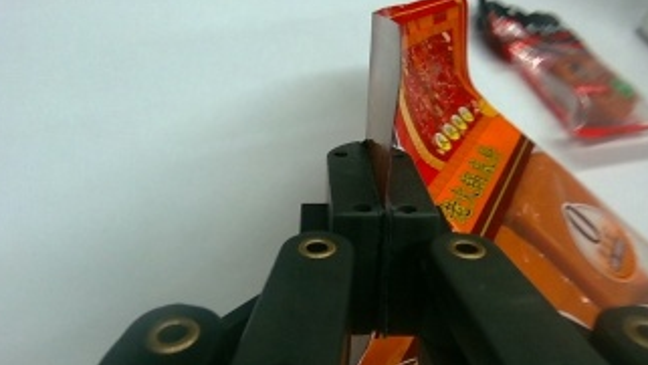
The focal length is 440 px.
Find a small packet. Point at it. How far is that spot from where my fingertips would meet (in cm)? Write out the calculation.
Where the fingertips would meet: at (356, 179), depth ≈ 10.8 cm
Small packet: at (594, 101), depth ≈ 27.6 cm
Ahead = object depth − fingertip depth = 27.6 − 10.8 = 16.8 cm
Right of the fingertips ≈ 15.9 cm
Down from the fingertips ≈ -5.7 cm
Straight-line distance = √(ahead² + right² + down²) = √(16.8² + 15.9² + (-5.7)²) = 23.8 cm
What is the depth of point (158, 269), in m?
0.154
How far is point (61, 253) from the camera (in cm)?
14.8
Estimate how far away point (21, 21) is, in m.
0.203
